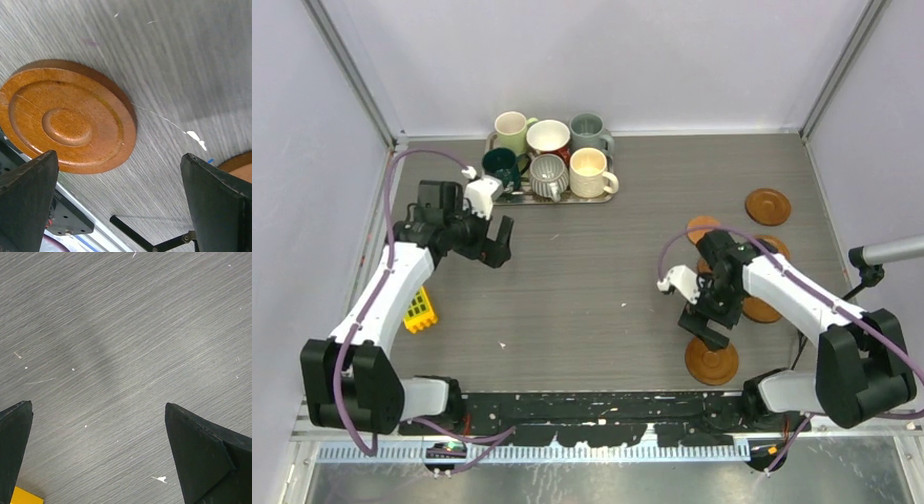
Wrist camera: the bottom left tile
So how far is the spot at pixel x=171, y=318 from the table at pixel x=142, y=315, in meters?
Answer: Approximately 0.037 m.
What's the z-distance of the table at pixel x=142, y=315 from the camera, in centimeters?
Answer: Approximately 27.5 cm.
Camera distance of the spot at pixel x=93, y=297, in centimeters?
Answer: Approximately 26.2 cm.
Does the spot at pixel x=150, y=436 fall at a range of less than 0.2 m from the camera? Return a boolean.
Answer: False
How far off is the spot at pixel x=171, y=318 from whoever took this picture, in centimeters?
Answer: Approximately 28.2 cm.
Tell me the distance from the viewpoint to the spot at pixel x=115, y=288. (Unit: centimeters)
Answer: Approximately 26.5 cm.
